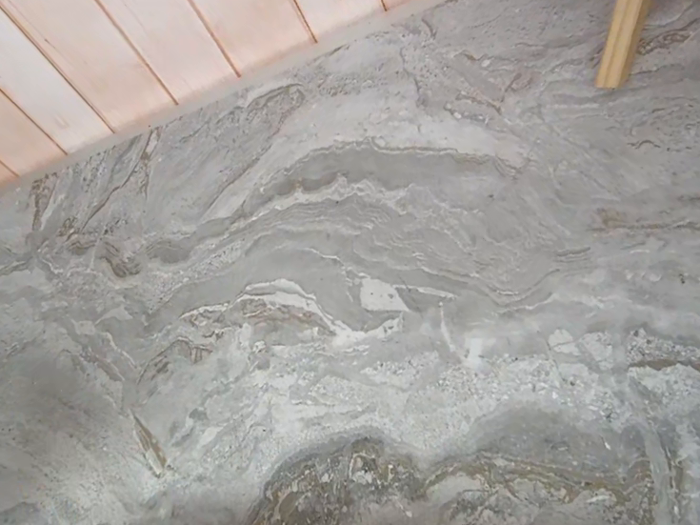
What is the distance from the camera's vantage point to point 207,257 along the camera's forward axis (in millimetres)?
489

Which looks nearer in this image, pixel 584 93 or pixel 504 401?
pixel 504 401

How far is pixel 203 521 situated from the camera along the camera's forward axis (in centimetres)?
39.0

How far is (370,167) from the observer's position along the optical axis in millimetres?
465

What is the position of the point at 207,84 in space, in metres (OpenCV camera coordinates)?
(-0.134, -0.150, 0.583)

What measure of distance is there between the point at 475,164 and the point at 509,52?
0.09 metres

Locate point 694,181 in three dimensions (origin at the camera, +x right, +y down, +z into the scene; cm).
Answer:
(18.4, -3.9, 37.1)

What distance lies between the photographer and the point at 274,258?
462 millimetres

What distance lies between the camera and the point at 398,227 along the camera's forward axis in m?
0.43

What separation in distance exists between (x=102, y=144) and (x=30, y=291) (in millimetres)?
151

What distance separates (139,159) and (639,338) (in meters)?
0.43

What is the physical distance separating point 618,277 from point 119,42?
430 mm

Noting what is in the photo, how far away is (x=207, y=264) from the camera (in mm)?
487

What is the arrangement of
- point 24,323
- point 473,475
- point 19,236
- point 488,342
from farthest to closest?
point 19,236 → point 24,323 → point 488,342 → point 473,475

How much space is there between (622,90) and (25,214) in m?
0.53

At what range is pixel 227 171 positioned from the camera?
0.52 m

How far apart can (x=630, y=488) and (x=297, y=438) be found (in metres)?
0.18

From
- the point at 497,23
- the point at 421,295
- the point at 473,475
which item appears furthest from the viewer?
the point at 497,23

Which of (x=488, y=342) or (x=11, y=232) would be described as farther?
(x=11, y=232)

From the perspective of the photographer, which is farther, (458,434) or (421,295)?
(421,295)

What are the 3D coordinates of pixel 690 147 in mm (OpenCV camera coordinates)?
(186, -58, 381)

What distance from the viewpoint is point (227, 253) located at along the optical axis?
48.3 centimetres

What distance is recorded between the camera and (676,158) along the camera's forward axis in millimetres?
381
